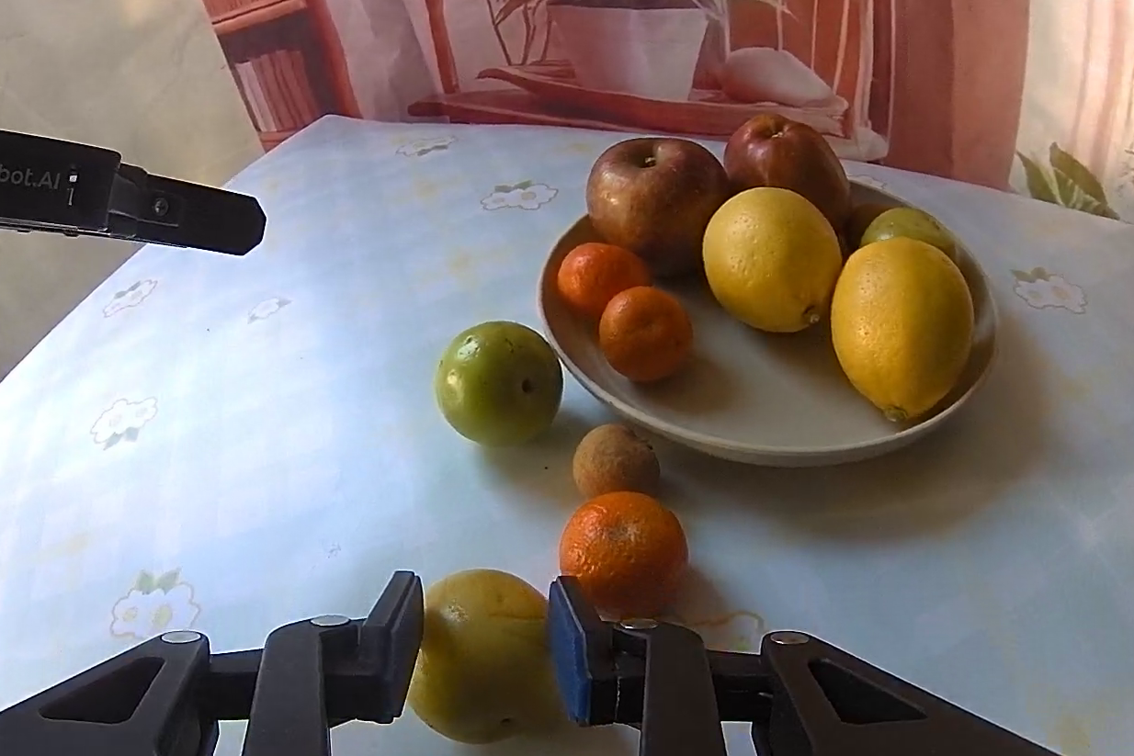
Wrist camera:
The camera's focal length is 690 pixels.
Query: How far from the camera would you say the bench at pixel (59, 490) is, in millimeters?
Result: Roughly 317mm from the viewpoint.
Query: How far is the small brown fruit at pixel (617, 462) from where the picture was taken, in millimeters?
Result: It's about 220mm away.
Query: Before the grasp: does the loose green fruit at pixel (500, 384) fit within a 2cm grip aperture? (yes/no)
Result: no
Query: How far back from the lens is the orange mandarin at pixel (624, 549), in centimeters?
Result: About 18.8cm from the camera.
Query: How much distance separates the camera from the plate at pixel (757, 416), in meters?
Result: The depth is 0.239m.
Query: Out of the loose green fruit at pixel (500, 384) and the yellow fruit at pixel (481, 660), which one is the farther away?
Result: The loose green fruit is the farther one.
